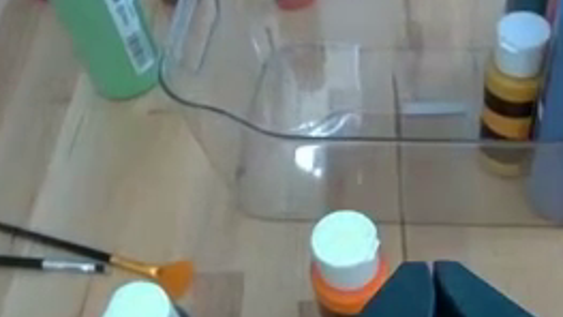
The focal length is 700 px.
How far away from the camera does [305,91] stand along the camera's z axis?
0.472 metres

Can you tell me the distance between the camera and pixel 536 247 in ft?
1.206

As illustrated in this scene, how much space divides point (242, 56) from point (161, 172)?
0.304 ft

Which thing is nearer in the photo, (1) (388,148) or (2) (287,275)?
(1) (388,148)

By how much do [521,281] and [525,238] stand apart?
0.091 feet

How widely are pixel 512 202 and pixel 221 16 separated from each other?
206 mm

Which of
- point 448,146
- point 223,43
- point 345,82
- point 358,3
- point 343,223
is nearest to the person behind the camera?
point 343,223

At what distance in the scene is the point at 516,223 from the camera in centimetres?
37.9

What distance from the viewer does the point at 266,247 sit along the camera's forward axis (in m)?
0.400

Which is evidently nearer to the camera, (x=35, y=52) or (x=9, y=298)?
(x=9, y=298)

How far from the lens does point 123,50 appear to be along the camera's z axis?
1.522 ft

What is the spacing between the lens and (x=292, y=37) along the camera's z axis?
50.7 centimetres

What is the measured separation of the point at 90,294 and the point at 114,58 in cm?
15.4

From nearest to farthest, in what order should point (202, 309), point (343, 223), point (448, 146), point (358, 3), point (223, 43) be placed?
point (343, 223) → point (448, 146) → point (202, 309) → point (223, 43) → point (358, 3)

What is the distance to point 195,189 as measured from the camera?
434mm

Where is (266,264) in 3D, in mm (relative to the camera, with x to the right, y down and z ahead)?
(-7, 59, 393)

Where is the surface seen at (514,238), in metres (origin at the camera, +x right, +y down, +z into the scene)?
(0.131, 0.045, 0.374)

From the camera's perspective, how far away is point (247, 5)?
1.605ft

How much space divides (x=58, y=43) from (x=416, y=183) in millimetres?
311

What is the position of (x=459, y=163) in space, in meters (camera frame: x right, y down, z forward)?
(0.089, 0.003, 0.335)

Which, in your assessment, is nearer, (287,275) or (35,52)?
(287,275)

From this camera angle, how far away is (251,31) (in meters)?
0.489

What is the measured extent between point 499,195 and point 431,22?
0.179 meters
